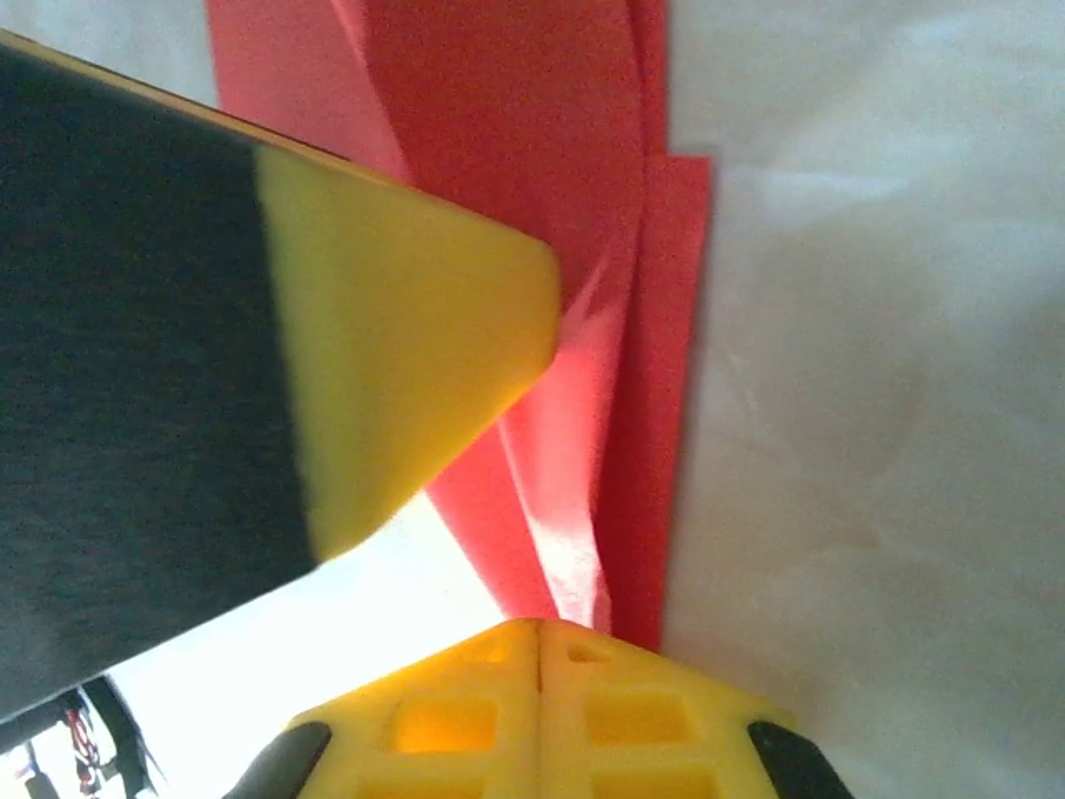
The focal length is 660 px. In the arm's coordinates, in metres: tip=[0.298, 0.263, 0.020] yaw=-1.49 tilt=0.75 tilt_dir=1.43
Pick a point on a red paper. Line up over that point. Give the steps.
Red paper: pixel (520, 112)
Going straight down, the gripper lands at: (578, 623)
Gap right in the image ≈ -0.008 m
Gap up in the image ≈ 0.073 m
Image right, in the arm's axes = (cos(yaw), sin(yaw)) = (cos(-1.49), sin(-1.49)) = (0.081, -0.997)
Image up, in the arm's axes = (-sin(yaw), cos(yaw)) = (0.997, 0.081)
Move = gap right · image right + gap up · image up = -0.008 · (0.081, -0.997) + 0.073 · (0.997, 0.081) = (0.072, 0.014) m
Target = tip + move = (0.298, 0.263) + (0.072, 0.014) = (0.370, 0.277) m
Distance to move = √(0.072² + 0.014²) = 0.073 m
Lined up before moving (within 0.02 m)? 0.073 ≥ 0.02, so no
